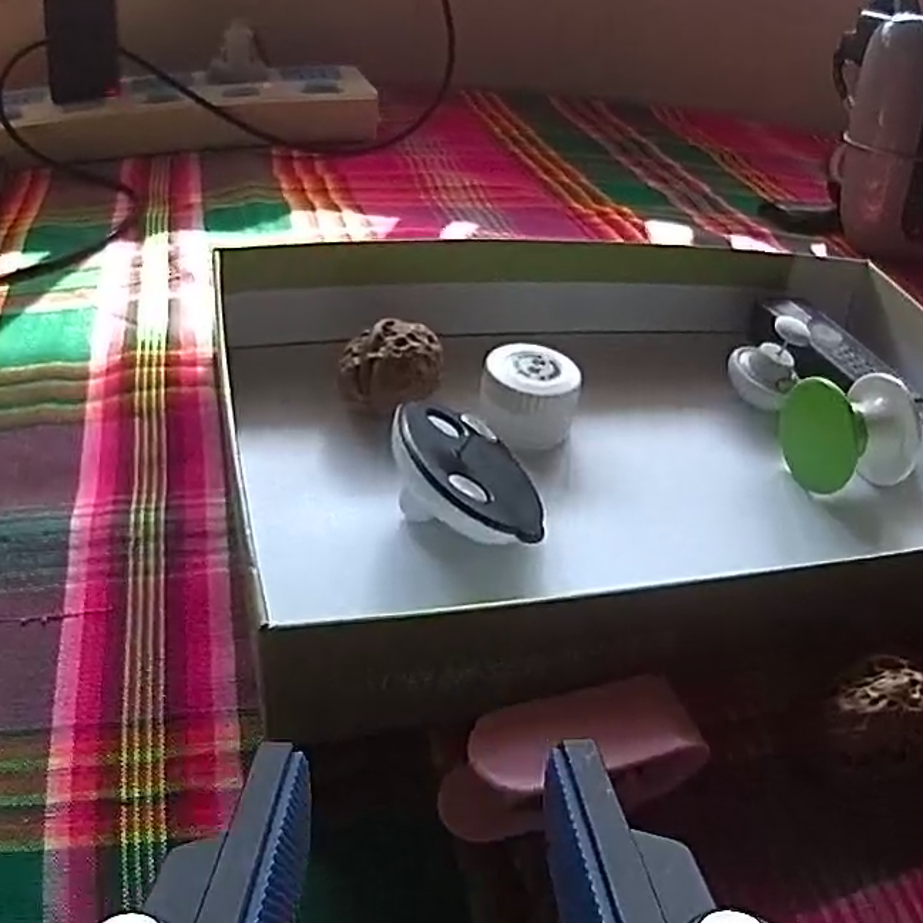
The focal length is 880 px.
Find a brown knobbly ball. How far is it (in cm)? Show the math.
Pixel: (395, 362)
Edges: (340, 390), (439, 340)
Apparent size = √((439 - 340)² + (390 - 340)²) = 111 px
Physical size ≈ 3.0 cm
Depth = focal length · physical size / apparent size = 880 · 3.0 / 111 = 23.8 cm
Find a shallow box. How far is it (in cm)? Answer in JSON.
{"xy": [680, 549], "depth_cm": 21.7}
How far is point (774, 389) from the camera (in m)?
0.256
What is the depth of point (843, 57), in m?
0.395
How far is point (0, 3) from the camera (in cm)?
41.4
